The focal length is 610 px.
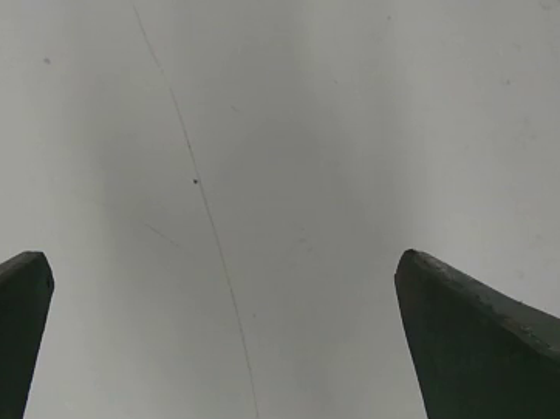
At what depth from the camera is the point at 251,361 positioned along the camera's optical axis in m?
0.30

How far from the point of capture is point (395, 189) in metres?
0.28

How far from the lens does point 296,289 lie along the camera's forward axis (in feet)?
0.96

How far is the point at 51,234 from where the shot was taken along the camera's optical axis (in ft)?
1.06

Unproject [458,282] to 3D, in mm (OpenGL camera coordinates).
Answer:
(35, -14, -124)

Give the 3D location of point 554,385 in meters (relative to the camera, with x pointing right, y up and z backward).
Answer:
(0.036, -0.023, -0.085)

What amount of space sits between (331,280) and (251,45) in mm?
119

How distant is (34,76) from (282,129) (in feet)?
0.47

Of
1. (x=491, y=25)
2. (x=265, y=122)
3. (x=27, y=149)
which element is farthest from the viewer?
(x=27, y=149)

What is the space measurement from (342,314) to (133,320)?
0.11 meters

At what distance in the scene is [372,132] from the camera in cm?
28.2

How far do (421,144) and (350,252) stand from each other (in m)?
0.06

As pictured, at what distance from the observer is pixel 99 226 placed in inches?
12.47

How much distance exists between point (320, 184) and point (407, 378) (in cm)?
9.6

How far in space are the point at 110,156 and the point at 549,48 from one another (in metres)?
0.21

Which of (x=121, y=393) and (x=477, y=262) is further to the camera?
(x=121, y=393)

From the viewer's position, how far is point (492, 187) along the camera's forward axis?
10.64 inches

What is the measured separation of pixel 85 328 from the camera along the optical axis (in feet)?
1.05

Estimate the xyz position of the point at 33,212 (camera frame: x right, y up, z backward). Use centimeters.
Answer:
(-13.7, -0.1, -32.7)

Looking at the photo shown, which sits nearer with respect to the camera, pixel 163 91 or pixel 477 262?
pixel 477 262

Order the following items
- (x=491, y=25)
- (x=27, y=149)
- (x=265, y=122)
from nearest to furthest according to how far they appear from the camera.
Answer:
1. (x=491, y=25)
2. (x=265, y=122)
3. (x=27, y=149)

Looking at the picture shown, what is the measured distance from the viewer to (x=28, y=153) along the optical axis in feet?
1.07

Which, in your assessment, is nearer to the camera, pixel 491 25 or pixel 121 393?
pixel 491 25
